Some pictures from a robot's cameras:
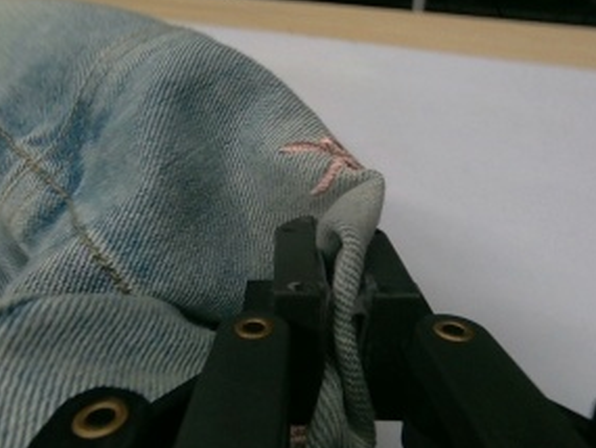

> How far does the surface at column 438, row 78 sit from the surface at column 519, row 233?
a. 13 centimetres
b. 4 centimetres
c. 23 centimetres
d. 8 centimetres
a.
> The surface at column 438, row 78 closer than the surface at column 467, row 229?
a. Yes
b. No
b.
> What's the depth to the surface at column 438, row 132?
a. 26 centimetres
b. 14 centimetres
a.
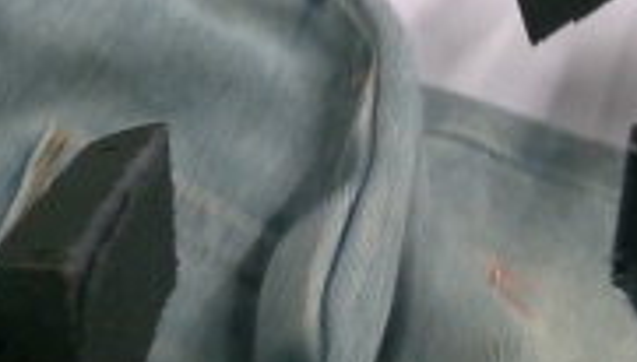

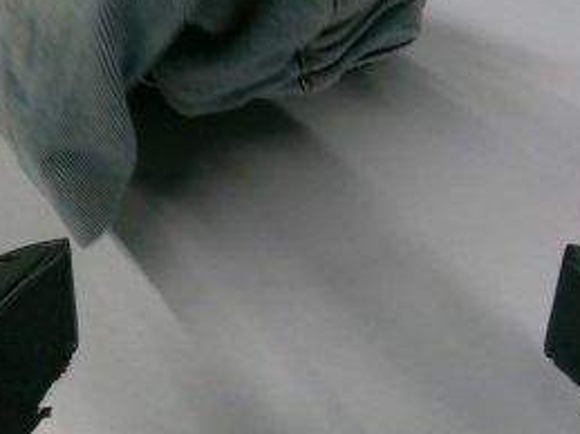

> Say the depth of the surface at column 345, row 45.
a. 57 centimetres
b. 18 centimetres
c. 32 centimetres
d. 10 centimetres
b.
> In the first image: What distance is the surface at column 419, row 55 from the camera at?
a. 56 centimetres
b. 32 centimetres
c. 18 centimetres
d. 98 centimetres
b.
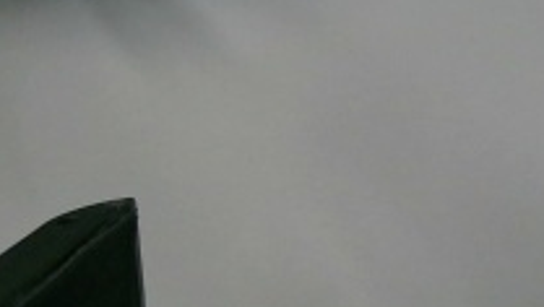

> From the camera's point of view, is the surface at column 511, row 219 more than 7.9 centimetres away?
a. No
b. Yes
b.
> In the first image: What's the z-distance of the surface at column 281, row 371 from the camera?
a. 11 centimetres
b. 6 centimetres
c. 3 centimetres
b.
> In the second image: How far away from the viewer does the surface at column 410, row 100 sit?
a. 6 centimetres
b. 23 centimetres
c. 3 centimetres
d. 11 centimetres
b.
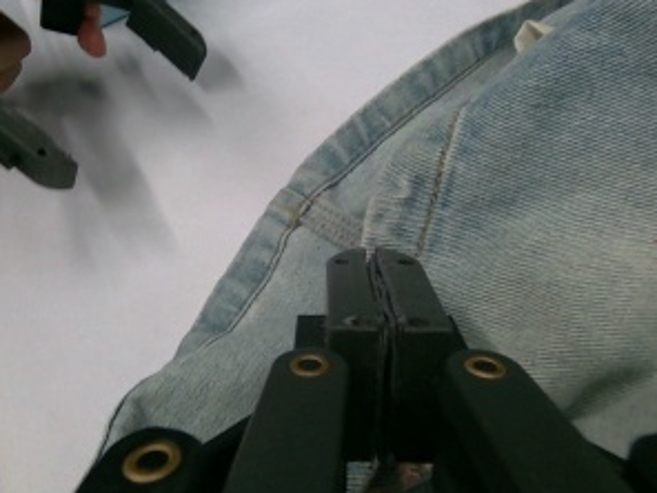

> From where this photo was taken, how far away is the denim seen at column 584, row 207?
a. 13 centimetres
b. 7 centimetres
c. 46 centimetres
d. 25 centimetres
a.
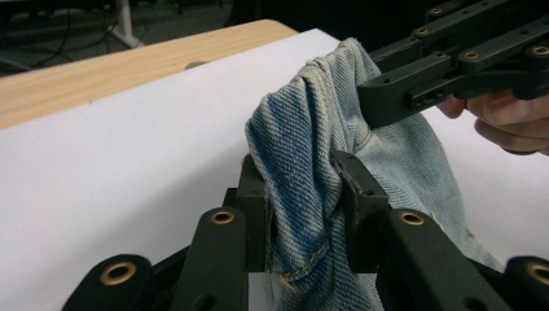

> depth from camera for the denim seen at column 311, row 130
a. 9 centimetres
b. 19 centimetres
a.
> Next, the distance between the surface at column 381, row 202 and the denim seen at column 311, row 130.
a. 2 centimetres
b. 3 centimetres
b.
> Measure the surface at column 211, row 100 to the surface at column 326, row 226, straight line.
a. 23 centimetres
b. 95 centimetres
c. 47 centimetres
a.
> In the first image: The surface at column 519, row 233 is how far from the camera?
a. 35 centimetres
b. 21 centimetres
b.
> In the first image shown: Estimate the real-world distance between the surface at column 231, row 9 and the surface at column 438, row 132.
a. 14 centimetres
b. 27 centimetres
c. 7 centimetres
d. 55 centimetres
b.
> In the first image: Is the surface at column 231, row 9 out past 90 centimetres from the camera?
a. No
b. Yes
a.
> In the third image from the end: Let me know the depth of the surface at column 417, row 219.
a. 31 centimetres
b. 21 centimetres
b.
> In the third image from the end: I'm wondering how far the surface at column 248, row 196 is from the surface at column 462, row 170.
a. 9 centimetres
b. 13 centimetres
a.
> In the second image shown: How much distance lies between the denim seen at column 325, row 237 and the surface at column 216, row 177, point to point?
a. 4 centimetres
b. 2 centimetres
a.
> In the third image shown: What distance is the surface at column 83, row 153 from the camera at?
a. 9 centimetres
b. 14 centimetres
b.
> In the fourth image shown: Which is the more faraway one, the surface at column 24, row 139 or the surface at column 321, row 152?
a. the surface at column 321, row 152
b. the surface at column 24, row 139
b.
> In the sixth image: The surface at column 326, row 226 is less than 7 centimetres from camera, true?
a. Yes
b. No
b.
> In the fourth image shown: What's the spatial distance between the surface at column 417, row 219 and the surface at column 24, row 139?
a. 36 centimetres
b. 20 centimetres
b.
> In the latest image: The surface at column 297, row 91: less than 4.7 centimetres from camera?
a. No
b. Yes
a.
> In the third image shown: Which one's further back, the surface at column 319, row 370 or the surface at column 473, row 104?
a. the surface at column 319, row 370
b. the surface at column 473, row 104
b.
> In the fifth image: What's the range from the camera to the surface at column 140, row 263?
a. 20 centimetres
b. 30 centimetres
a.
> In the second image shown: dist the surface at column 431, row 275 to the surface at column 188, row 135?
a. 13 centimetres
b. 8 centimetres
b.
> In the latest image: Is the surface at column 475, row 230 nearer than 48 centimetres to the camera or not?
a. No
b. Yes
b.
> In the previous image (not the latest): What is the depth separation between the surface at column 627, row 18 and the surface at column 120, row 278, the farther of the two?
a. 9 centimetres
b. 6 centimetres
b.
